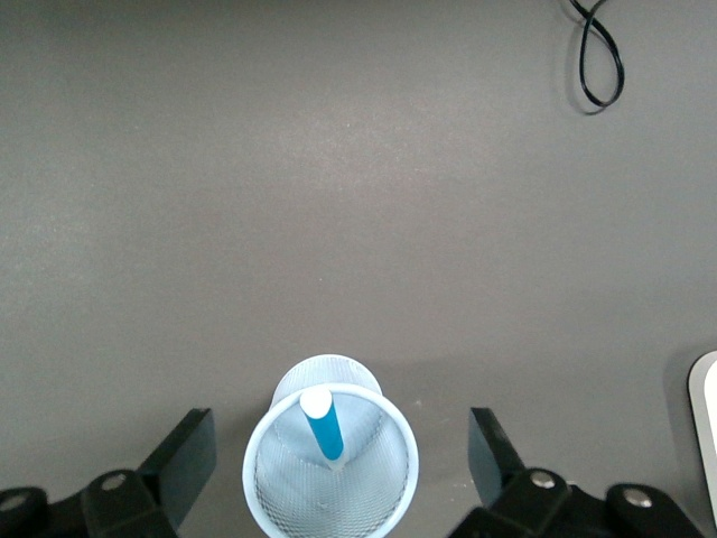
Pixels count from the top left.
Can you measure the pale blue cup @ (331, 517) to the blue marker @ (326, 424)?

0.074 m

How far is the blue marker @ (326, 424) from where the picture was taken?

0.216 m

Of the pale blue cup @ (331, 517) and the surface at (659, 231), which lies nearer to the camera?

the pale blue cup @ (331, 517)

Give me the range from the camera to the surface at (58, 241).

0.290 m

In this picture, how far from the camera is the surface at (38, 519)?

0.097 m

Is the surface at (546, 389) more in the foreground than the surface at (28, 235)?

no

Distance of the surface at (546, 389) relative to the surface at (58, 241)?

0.370 m

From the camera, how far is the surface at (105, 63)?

0.295 m

